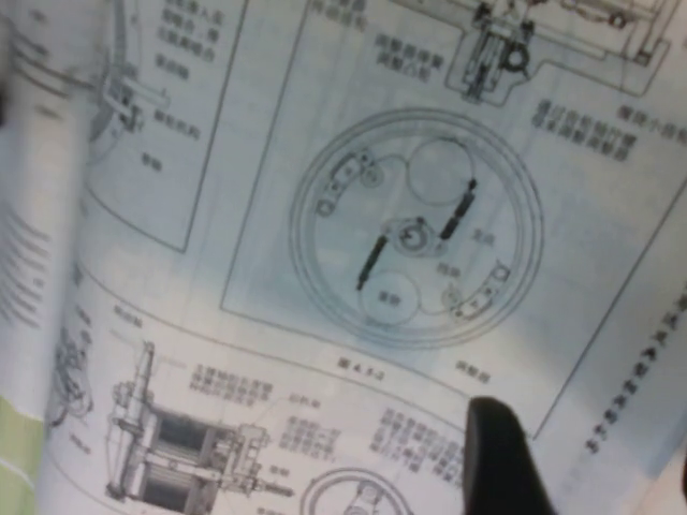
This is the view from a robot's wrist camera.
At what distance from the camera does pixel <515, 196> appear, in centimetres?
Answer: It's about 12.5 centimetres away.
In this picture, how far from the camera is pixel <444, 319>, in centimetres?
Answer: It's about 13.7 centimetres away.
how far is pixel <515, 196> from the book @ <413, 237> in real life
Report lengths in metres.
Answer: It's about 0.021 metres.
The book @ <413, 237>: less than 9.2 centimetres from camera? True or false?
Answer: False.
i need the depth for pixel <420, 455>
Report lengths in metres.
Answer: Looks like 0.150 metres.
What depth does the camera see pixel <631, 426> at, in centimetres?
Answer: Maybe 13.2 centimetres.
